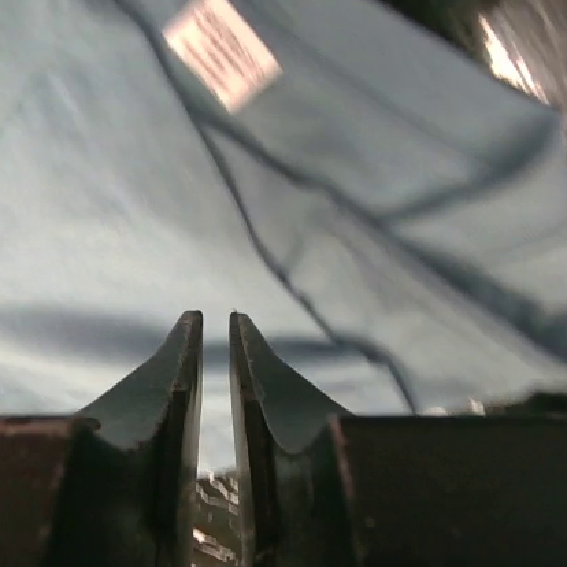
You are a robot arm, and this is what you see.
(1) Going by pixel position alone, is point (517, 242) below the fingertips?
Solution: Nope
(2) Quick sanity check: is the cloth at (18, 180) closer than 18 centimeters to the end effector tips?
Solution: Yep
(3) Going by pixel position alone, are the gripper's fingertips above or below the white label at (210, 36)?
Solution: Below
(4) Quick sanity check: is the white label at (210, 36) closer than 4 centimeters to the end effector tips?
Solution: Nope
